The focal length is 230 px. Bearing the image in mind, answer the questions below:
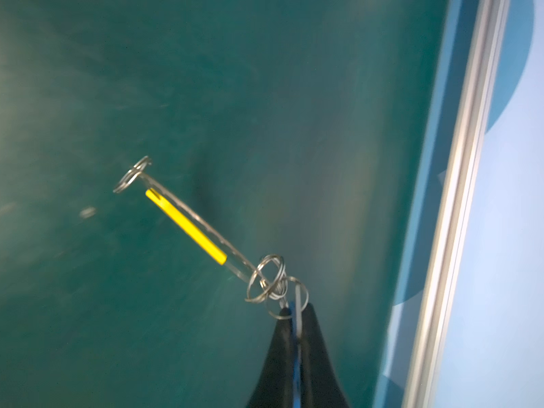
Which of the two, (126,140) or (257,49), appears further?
(257,49)

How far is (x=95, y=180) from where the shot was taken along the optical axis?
0.176 metres

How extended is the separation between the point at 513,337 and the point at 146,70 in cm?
51.5

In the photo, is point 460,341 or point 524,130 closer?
point 524,130

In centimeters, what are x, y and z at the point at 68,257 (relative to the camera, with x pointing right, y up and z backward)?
(-14.3, -3.4, -17.8)

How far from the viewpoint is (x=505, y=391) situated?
300 mm

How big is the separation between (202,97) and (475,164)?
1.223ft

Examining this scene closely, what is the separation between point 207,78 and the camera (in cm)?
20.0

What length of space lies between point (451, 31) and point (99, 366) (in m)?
0.643

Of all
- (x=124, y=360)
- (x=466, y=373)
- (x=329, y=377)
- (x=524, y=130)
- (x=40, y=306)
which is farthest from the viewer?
(x=466, y=373)

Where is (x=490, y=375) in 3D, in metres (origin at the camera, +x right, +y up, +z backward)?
(0.309, -0.227, -0.315)

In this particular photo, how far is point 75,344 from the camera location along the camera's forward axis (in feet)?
0.622

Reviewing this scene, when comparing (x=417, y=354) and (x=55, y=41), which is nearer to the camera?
(x=55, y=41)

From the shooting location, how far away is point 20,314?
6.76 inches

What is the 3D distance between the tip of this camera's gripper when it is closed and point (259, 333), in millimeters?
199

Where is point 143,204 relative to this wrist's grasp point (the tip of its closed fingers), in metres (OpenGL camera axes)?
(-0.110, 0.044, -0.096)

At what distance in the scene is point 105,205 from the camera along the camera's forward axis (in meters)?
0.182

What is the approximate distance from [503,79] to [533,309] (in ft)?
1.046

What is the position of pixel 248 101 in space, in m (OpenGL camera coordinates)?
(-0.022, 0.094, -0.221)

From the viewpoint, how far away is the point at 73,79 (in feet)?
0.526

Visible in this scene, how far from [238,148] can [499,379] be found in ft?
1.482

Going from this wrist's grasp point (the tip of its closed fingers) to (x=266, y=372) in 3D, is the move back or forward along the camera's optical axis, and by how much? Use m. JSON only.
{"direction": "back", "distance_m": 0.032}

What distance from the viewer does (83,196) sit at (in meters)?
0.175

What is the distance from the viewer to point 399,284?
0.419 metres

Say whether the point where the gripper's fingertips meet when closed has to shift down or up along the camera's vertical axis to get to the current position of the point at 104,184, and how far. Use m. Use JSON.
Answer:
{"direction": "up", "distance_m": 0.058}

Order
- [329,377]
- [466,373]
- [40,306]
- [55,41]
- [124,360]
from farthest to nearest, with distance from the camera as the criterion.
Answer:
1. [466,373]
2. [124,360]
3. [40,306]
4. [55,41]
5. [329,377]

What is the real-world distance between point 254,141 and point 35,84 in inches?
6.07
